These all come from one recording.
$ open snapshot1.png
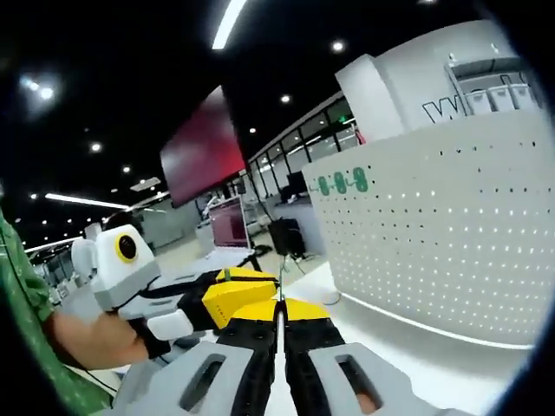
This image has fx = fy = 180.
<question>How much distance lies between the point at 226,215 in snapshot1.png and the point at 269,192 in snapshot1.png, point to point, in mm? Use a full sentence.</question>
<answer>Measured point to point, the point at 226,215 in snapshot1.png and the point at 269,192 in snapshot1.png are 5186 mm apart.</answer>
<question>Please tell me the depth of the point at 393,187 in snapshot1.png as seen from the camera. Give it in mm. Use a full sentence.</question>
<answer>Seen from the camera, the point at 393,187 in snapshot1.png lies at a depth of 243 mm.</answer>
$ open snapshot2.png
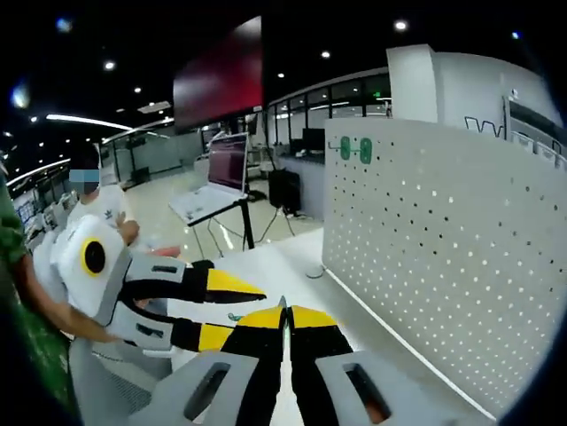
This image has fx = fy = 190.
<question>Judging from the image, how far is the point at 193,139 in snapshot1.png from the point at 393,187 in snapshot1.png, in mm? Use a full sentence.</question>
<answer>The actual distance between the point at 193,139 in snapshot1.png and the point at 393,187 in snapshot1.png is close to 723 mm.</answer>
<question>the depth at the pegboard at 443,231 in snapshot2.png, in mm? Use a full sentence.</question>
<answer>The pegboard at 443,231 in snapshot2.png lies at roughly 180 mm from the camera.</answer>
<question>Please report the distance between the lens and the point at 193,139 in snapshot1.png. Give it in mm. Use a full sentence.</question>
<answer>Seen from the camera, the point at 193,139 in snapshot1.png lies at a depth of 653 mm.</answer>
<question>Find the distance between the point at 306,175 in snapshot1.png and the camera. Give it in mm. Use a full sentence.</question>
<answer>The point at 306,175 in snapshot1.png appears at a camera distance of 426 mm.</answer>
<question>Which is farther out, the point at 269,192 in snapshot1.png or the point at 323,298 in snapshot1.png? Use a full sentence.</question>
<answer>Between the point at 269,192 in snapshot1.png and the point at 323,298 in snapshot1.png, the one lying at greater depth is the point at 269,192 in snapshot1.png.</answer>
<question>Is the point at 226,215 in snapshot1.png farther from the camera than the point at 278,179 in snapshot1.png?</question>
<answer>no</answer>
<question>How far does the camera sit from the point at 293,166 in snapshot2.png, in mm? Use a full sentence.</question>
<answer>From the look of it, the point at 293,166 in snapshot2.png is 2632 mm from the camera.</answer>
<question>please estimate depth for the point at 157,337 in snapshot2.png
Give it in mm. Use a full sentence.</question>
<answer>The camera is separated from the point at 157,337 in snapshot2.png by 90 mm.</answer>
